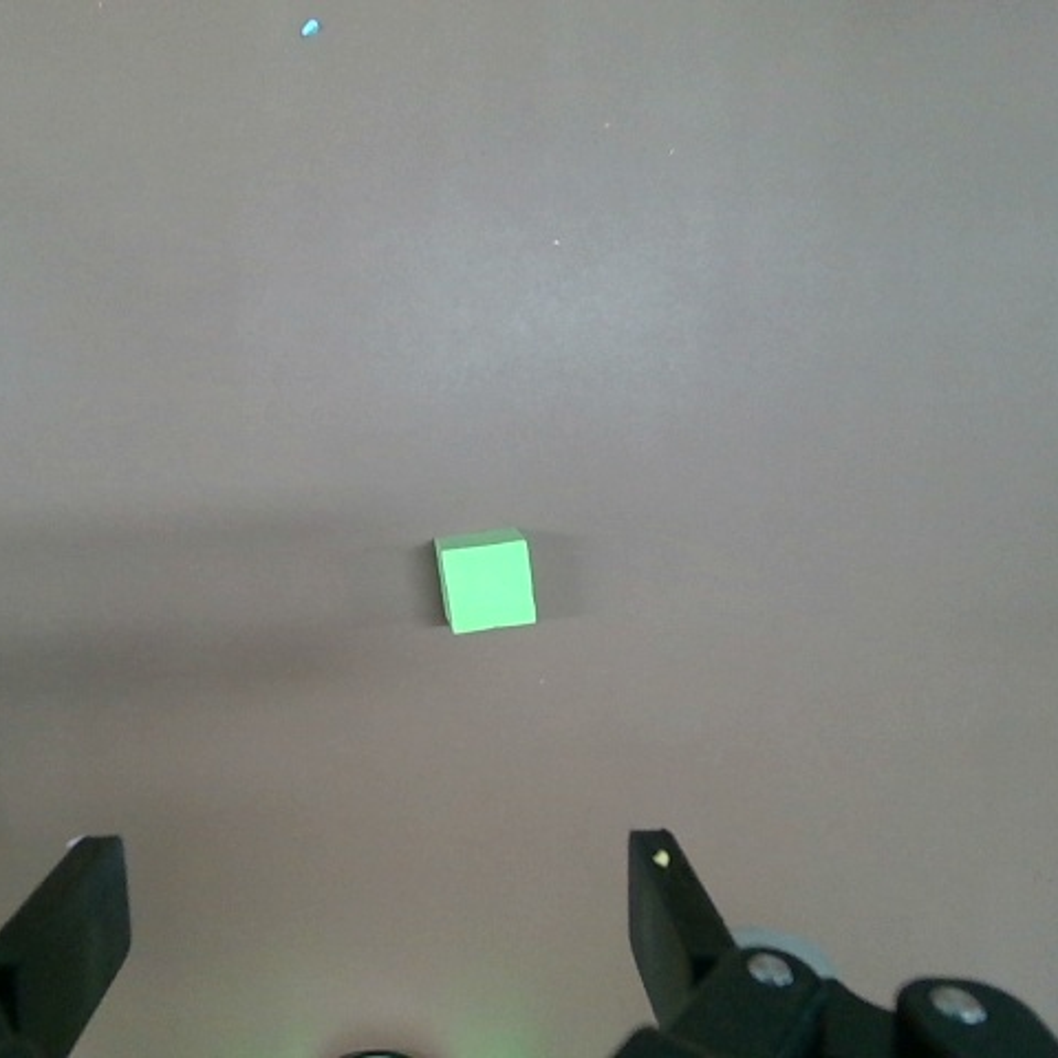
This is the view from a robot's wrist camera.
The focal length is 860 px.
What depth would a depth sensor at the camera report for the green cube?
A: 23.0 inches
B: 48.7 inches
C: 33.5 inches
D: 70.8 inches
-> A
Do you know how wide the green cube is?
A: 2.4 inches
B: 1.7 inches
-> A
